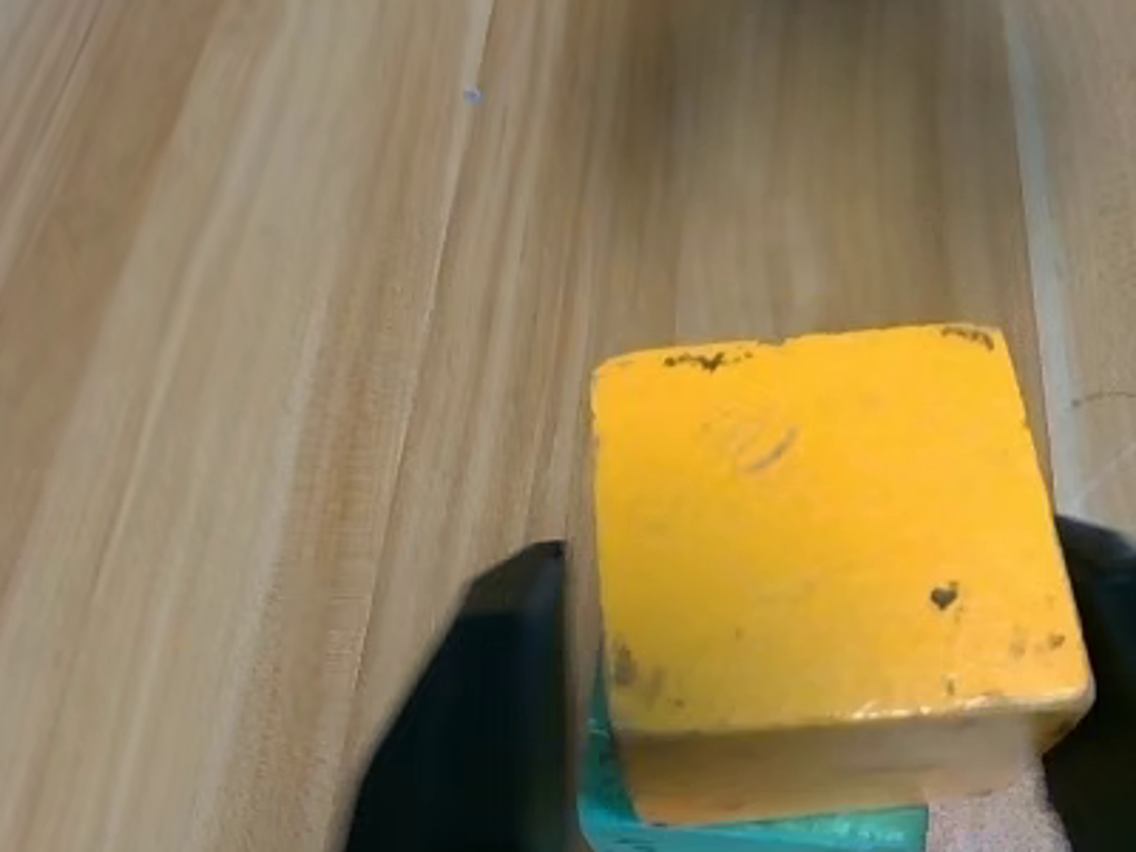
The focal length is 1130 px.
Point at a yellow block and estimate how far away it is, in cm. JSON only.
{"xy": [830, 560], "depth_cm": 10.1}
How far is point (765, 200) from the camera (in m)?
0.271
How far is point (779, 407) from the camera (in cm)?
10.9
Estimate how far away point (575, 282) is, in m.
0.264
